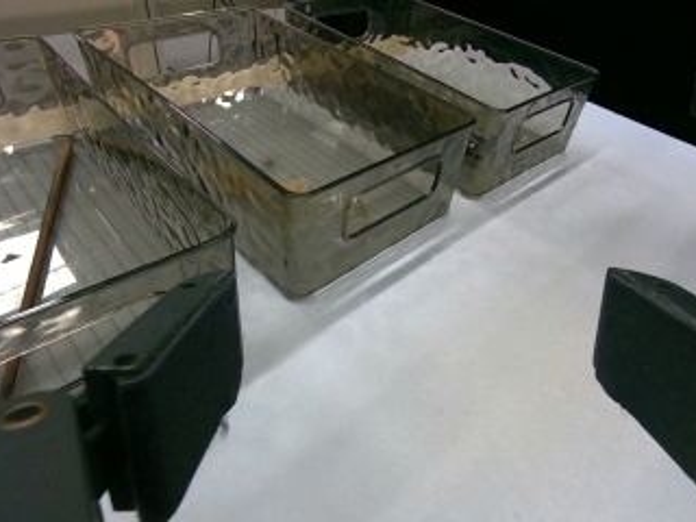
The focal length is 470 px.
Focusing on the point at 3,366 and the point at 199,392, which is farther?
the point at 3,366

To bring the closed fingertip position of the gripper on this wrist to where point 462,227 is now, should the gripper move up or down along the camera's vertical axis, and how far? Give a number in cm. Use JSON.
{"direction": "up", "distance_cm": 3.2}

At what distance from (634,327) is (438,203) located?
26.3 centimetres

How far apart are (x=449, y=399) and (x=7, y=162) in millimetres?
349

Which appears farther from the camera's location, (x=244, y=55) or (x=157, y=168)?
(x=244, y=55)

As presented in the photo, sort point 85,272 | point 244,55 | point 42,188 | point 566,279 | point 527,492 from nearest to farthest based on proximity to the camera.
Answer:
point 527,492 → point 85,272 → point 566,279 → point 42,188 → point 244,55

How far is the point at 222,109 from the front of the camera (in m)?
0.444

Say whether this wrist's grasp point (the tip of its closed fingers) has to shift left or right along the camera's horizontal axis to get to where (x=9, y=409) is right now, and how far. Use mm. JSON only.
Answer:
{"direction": "left", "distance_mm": 61}

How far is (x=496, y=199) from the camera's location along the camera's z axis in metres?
0.374

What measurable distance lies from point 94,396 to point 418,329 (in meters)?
0.218

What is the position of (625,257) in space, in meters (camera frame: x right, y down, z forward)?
(0.204, -0.002, 0.332)

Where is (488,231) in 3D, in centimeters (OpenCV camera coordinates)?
(10.4, -2.2, 34.3)

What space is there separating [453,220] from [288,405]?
0.619 feet

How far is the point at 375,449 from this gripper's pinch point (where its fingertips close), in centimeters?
13.2

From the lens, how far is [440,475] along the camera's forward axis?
20.9 cm

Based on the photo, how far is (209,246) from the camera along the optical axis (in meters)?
0.201

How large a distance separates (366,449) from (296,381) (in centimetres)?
4.9

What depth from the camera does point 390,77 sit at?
1.136ft

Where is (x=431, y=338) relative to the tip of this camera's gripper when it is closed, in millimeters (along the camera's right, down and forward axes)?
(30, 36, 154)

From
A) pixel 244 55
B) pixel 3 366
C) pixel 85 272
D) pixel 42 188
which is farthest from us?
pixel 244 55

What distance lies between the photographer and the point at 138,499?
0.069 metres

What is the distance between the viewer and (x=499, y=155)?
1.154ft

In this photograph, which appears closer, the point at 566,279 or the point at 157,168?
the point at 157,168

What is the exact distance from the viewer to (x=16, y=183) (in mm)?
338

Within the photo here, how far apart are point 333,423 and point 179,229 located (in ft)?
0.446

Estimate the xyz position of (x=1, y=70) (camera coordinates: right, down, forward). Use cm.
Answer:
(-23.5, -13.0, 33.8)

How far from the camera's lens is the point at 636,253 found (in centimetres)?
33.6
